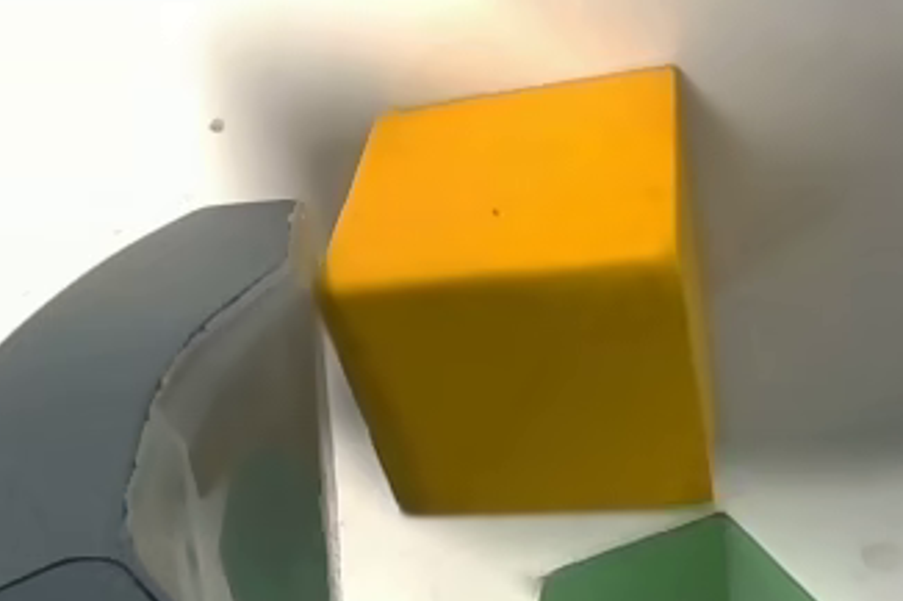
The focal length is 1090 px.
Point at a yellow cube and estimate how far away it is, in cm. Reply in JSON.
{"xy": [527, 297], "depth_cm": 11.1}
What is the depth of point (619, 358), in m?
0.11
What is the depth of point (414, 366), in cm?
12.0
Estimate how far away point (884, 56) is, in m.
0.13
